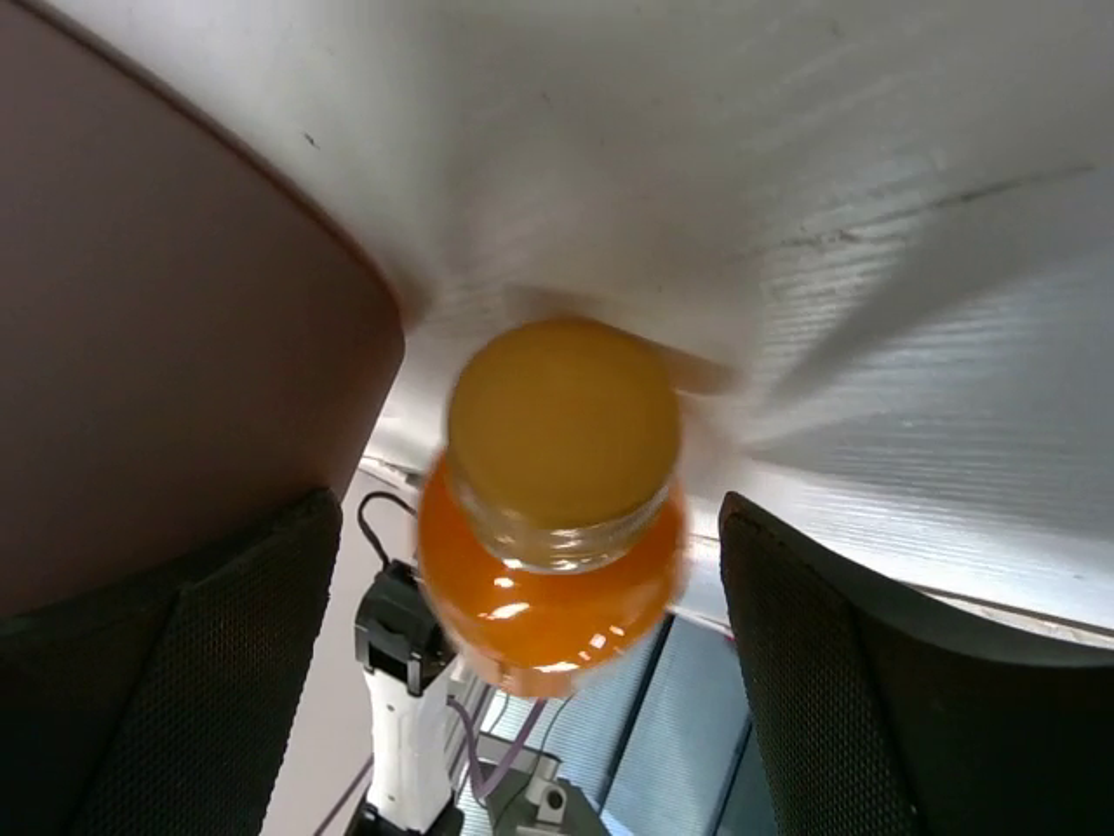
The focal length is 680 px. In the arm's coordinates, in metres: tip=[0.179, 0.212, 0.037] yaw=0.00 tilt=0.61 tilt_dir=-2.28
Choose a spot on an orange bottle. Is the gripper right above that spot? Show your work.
Orange bottle: pixel (549, 525)
Where the gripper would land: (585, 383)
Gap right in the image ≈ 0.008 m, ignoring height (the point only appears left of the landing spot because of the viewpoint)
Gap up in the image ≈ 0.048 m, ignoring height (the point only appears below the landing spot because of the viewpoint)
Image right, in the arm's axes = (cos(yaw), sin(yaw)) = (cos(0.00), sin(0.00)) = (1.000, 0.000)
Image up, in the arm's axes = (-sin(yaw), cos(yaw)) = (0.000, 1.000)
Move = gap right * image right + gap up * image up = 0.008 * (1.000, 0.000) + 0.048 * (0.000, 1.000) = (0.008, 0.048) m
Goal = tip + move = (0.179, 0.212) + (0.008, 0.048) = (0.187, 0.260) m
Length of the move = sqrt(0.008^2 + 0.048^2) = 0.049 m
Lined up (within 0.02 m)? 0.049 >= 0.02, so no
